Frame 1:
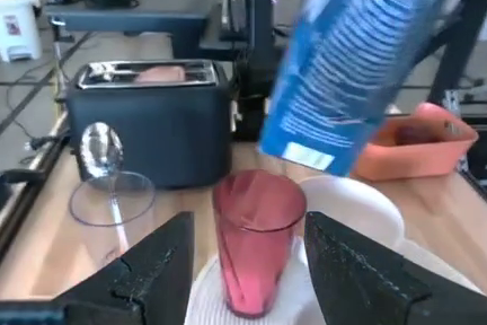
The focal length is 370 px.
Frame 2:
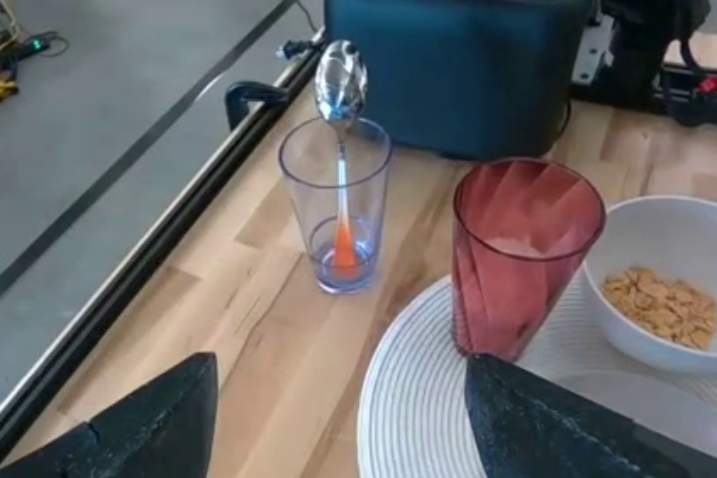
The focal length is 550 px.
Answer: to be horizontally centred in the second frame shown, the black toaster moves left.
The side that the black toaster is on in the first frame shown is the left.
